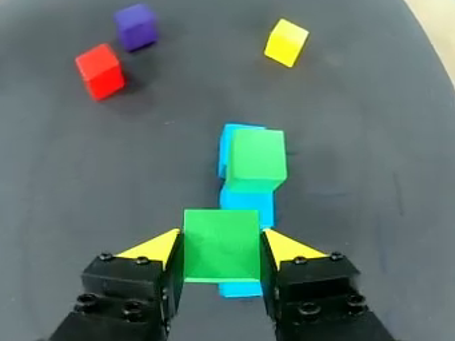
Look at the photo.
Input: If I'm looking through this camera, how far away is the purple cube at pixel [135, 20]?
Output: Approx. 23.1 cm.
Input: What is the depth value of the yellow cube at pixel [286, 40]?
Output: Approx. 25.1 cm.
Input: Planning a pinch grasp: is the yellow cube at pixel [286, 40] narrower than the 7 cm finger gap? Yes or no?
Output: Yes.
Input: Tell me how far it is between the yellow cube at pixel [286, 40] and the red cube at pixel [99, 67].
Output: Approx. 16.6 cm.
